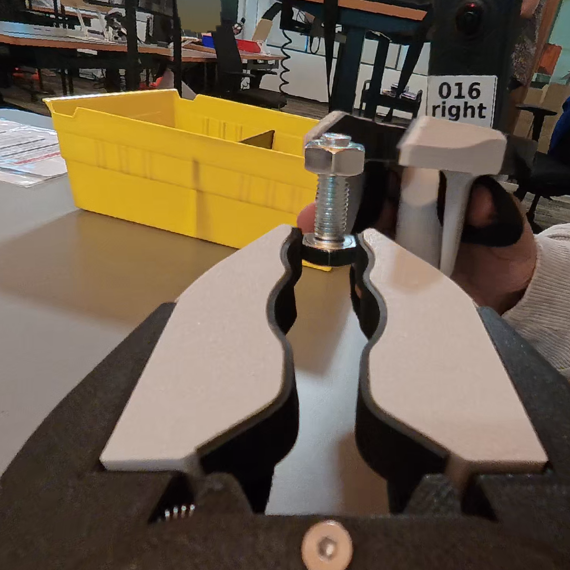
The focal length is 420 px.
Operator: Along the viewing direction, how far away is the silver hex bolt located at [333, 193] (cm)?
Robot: 12.0
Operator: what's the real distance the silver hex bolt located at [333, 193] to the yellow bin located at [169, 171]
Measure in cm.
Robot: 29.6
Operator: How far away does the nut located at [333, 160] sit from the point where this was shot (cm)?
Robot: 11.2
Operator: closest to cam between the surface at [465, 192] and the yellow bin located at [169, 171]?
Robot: surface at [465, 192]
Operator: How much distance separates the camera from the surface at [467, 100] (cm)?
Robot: 22.7
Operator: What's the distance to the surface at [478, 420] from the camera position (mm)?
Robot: 67
